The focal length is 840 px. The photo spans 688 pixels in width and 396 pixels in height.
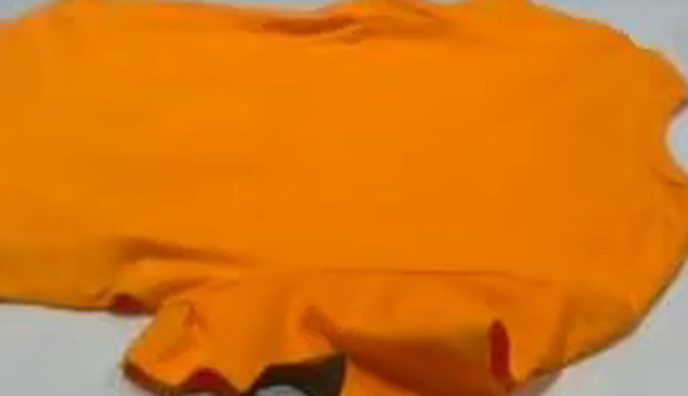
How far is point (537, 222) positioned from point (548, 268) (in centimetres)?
4.0

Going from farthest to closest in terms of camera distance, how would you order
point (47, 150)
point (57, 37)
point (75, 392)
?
1. point (57, 37)
2. point (47, 150)
3. point (75, 392)

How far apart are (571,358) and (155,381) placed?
156 mm

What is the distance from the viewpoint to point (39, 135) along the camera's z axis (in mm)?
538

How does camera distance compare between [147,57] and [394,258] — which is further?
[147,57]

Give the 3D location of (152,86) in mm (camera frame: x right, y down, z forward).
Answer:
(-126, -76, 598)

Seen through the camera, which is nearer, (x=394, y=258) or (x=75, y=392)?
(x=75, y=392)

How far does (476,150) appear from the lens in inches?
18.77

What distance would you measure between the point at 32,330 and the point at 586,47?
1.360ft

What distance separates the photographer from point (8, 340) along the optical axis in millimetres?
367

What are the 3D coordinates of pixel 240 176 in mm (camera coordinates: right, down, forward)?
(-54, -12, 473)

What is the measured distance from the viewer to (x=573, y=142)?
0.47m

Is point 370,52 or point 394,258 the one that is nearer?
point 394,258

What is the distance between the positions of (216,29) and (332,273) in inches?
14.67

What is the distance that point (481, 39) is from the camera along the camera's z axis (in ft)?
2.07

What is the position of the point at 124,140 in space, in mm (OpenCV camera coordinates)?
(-125, -34, 523)

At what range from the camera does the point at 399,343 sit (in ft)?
1.02

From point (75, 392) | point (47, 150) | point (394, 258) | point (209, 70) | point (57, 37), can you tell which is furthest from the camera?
point (57, 37)

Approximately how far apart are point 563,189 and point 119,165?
0.801 feet

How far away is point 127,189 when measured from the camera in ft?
1.54

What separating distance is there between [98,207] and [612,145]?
278 mm

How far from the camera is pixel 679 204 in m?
0.40

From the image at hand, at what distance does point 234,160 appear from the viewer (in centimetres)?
49.0
